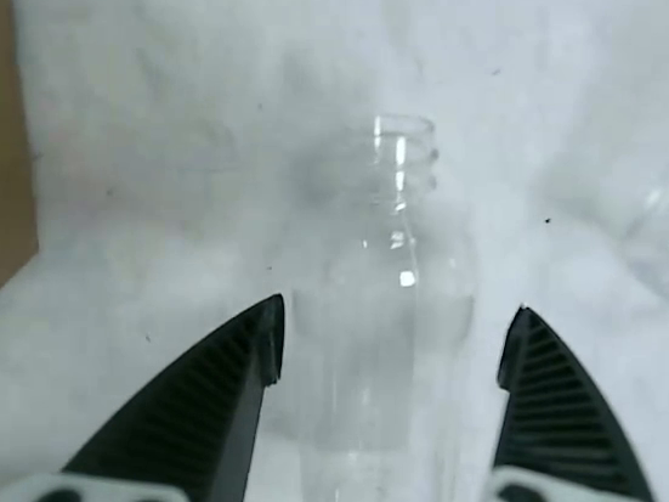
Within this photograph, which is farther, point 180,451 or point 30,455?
point 30,455

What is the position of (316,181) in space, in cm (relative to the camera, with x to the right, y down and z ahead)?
(-0.4, -1.7, 13.4)

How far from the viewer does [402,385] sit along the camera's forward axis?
0.518 feet

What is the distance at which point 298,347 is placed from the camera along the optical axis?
15.4 centimetres

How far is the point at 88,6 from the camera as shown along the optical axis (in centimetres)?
11.9

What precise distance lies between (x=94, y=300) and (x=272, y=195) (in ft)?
0.196

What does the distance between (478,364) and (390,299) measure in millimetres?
32

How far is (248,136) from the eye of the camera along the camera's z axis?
13.0 centimetres

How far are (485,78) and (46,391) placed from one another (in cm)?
15.1

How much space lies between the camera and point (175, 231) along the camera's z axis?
0.462 feet

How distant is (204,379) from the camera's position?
0.106 meters

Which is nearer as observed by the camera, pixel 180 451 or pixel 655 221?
pixel 180 451

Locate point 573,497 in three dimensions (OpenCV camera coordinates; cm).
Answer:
(3.3, 3.4, 7.5)

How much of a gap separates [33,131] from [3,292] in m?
0.048

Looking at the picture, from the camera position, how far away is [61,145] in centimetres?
13.2

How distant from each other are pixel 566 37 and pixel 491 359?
8.3cm

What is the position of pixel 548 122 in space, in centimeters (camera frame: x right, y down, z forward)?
(4.9, -2.9, 12.6)

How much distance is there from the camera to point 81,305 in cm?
15.1

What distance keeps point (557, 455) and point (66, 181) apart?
124 mm

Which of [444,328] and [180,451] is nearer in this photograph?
[180,451]

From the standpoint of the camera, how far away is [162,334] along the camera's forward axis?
15.4cm
